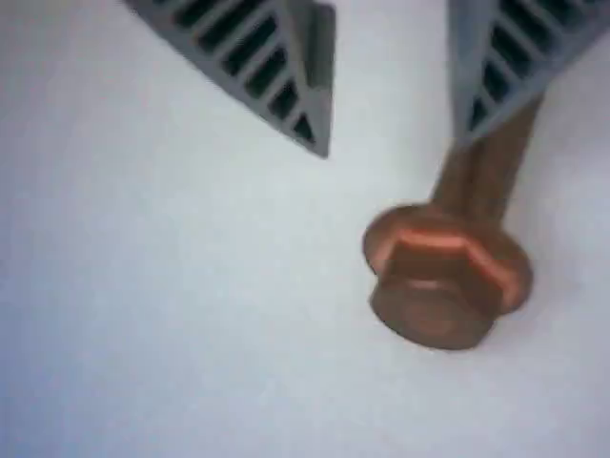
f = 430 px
Calculate the distance from the point at (603,386) to the white sheet @ (144,315). A rough figure will do. Answer in a sentence. Answer: The direct distance between the point at (603,386) and the white sheet @ (144,315) works out to 0.20 metres.
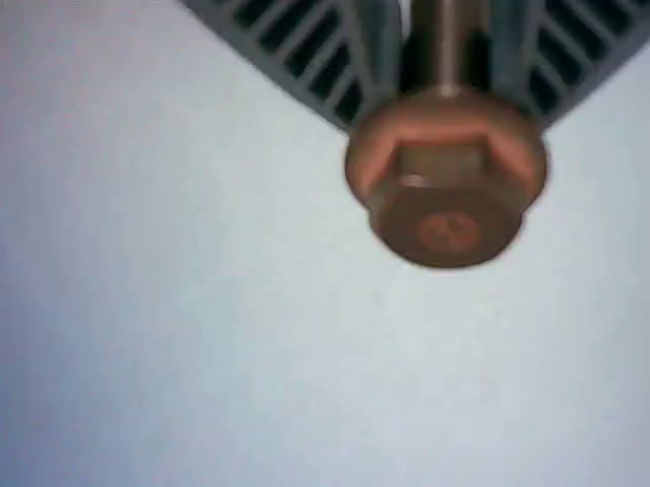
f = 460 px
Calculate the distance from the point at (225,266) to the point at (400,352). A rough figure will do. Answer in a sentence. Answer: The direct distance between the point at (225,266) and the point at (400,352) works out to 0.11 metres.
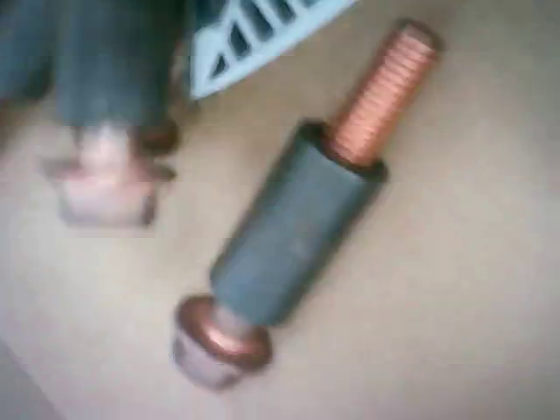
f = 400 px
Calculate the distance from the point at (503,265) to the point at (368,367). A rough figure will do. Answer in a sentence. Answer: The direct distance between the point at (503,265) and the point at (368,367) works out to 0.05 metres.
